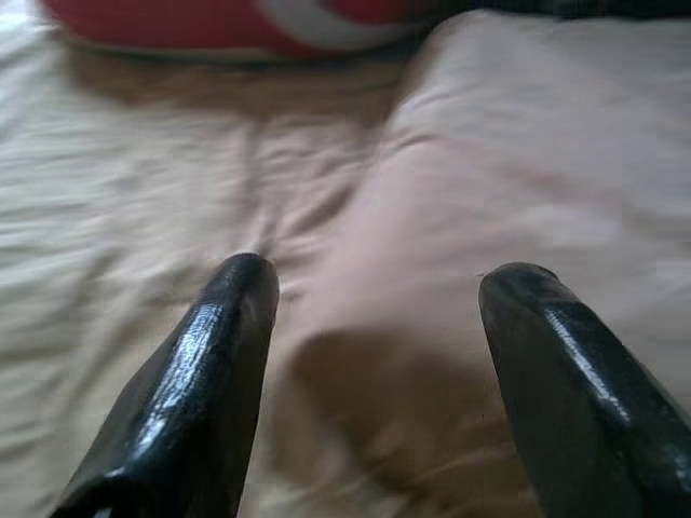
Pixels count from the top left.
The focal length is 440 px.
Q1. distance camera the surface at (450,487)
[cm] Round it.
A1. 23 centimeters

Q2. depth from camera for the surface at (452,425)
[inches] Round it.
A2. 9 inches

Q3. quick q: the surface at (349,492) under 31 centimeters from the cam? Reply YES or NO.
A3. YES

